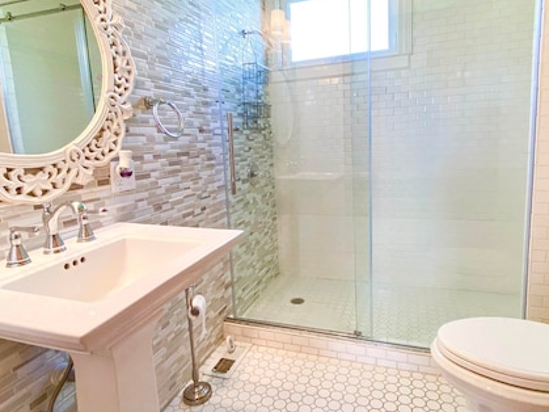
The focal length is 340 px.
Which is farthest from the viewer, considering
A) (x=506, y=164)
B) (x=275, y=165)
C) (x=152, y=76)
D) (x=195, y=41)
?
(x=275, y=165)

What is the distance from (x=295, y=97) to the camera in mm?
2490

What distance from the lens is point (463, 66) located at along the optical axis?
212cm

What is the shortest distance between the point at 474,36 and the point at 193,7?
1730 mm

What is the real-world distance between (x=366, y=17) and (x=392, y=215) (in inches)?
54.0

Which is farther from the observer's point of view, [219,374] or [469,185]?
[469,185]

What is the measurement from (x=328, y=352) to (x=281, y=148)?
1448 millimetres

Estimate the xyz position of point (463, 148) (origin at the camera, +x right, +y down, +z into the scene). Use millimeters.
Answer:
(1284, -389, 2221)

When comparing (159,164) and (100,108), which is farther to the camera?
(159,164)

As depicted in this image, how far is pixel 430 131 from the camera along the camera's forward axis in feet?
7.47

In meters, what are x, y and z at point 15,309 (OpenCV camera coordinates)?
(-0.51, 0.20, 0.71)

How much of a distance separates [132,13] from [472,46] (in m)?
1.99

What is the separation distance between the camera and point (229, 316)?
81.7 inches

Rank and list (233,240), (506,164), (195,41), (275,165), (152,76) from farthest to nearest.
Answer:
(275,165)
(506,164)
(195,41)
(152,76)
(233,240)

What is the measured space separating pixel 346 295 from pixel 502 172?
1.31 m

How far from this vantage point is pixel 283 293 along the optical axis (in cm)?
245

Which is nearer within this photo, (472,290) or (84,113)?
(84,113)

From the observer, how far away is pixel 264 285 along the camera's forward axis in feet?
8.18

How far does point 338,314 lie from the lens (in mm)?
2105

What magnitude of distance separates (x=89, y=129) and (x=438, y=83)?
6.87ft

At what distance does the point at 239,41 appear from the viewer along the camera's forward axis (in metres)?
2.17

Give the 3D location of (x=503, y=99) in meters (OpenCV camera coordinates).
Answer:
(1.46, -0.68, 2.05)

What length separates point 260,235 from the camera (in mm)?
2485
